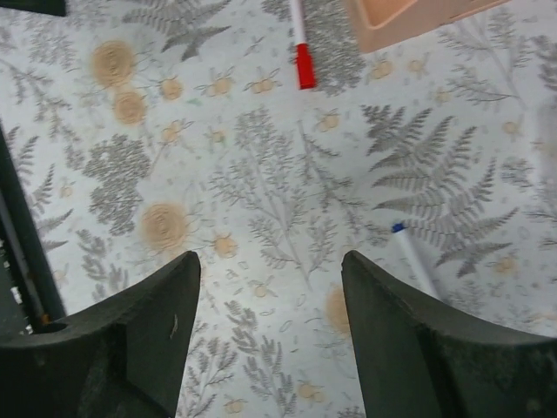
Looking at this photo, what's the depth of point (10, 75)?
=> 32.6 centimeters
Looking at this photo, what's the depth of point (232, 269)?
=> 31.1 centimeters
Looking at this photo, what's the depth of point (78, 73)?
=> 32.2 centimeters
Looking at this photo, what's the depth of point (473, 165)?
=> 29.9 centimeters
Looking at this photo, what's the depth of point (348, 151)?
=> 30.6 centimeters
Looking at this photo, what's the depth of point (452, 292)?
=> 29.9 centimeters
